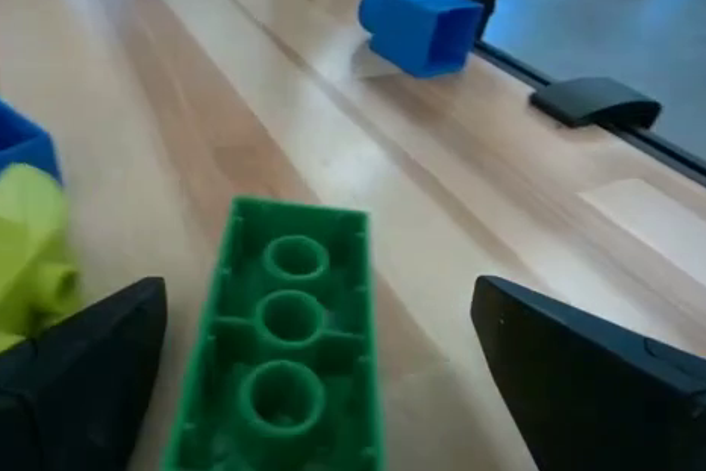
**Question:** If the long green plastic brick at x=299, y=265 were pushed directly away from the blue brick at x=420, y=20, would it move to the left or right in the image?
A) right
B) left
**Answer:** B

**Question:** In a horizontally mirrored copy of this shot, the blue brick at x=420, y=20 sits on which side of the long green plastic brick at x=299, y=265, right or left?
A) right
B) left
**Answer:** B

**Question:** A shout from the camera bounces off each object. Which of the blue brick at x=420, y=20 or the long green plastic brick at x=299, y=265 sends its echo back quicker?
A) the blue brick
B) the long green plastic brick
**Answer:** B

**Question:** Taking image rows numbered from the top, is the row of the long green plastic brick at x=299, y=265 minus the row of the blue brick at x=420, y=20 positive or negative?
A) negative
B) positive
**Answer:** B

